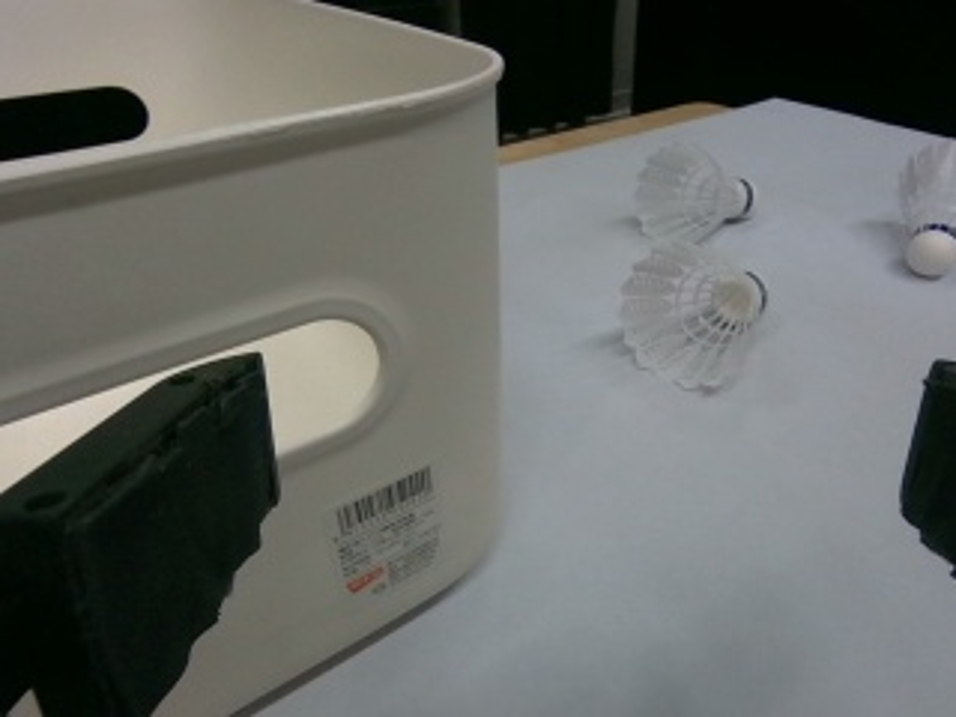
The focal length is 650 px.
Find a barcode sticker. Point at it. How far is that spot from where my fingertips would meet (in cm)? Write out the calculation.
Where the fingertips would meet: at (584, 402), depth ≈ 11.4 cm
Barcode sticker: at (386, 527), depth ≈ 15.9 cm
Ahead = object depth - fingertip depth = 15.9 - 11.4 = 4.5 cm
Right of the fingertips ≈ -4.5 cm
Down from the fingertips ≈ 3.4 cm
Distance = √(ahead² + right² + down²) = √(4.5² + (-4.5)² + 3.4²) = 7.2 cm
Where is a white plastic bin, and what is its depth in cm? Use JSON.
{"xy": [279, 225], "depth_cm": 10.8}
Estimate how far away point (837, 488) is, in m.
0.235
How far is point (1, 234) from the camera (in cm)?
8.7
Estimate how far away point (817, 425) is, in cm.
26.3
